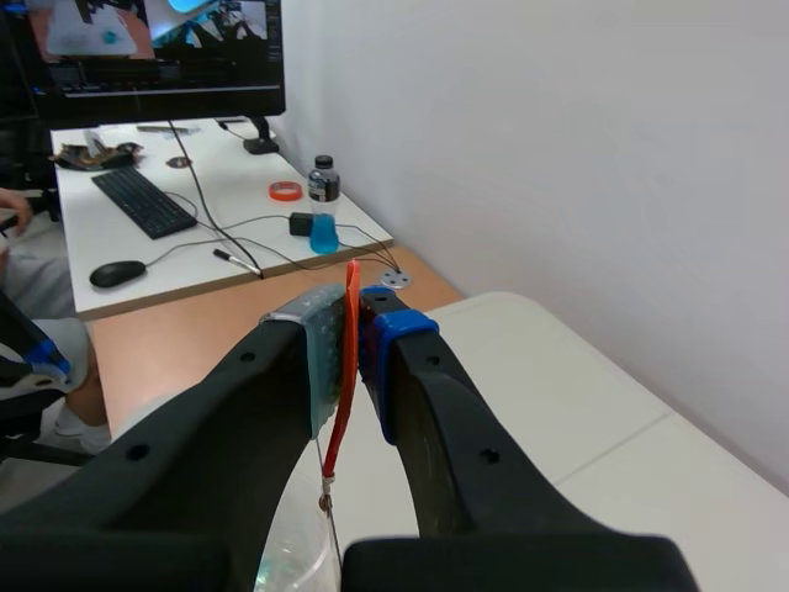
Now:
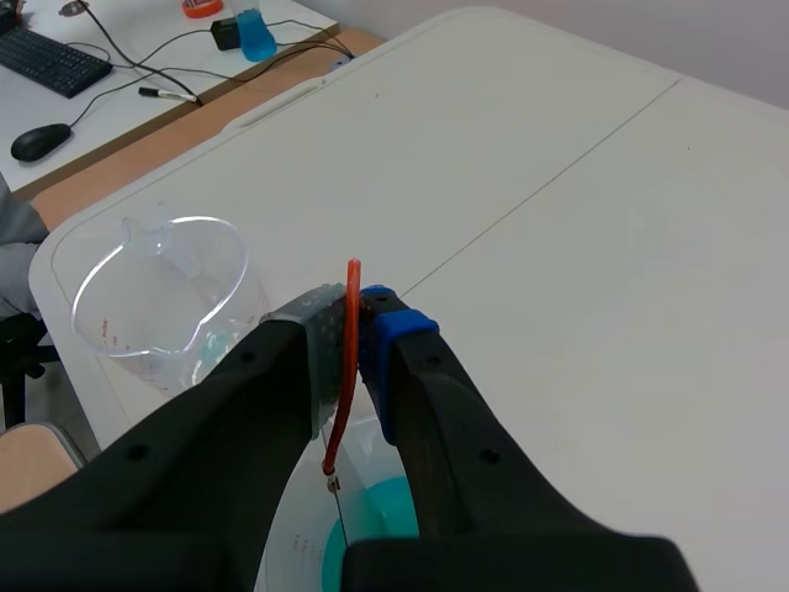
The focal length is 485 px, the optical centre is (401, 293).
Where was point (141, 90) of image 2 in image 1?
[215, 251]
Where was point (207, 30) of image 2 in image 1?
[286, 217]
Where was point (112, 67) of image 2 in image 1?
[197, 223]
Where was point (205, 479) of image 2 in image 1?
on the gripper
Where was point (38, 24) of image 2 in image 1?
[146, 167]
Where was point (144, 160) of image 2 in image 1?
[200, 315]
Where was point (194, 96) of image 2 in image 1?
[258, 270]
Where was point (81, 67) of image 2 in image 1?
[172, 216]
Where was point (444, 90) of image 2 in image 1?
[482, 365]
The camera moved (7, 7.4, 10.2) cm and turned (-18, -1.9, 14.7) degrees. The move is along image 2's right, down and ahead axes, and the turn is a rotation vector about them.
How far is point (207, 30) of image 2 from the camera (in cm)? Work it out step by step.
Match in image 1: (286, 217)
Lens distortion: small
Corrected for the turn = (286, 217) rotated by (18, 1.9, -14.7) degrees = (255, 84)
Parallax in y = 84 - 30 = 54 px
Pixels from centre = 84 - 293 = -209 px
Depth = (focal length * move down - pixels from centre * move ahead) / parallax = (485 * 7.4 - (-209) * 10.2) / 54 = (3589 - (-2131.8)) / 54 = 5720.8 / 54 = 105.9 cm
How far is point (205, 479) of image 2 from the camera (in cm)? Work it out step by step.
Match in image 1: it moves with the camera, so can't triangulate
Depth ≈ 6.9 cm
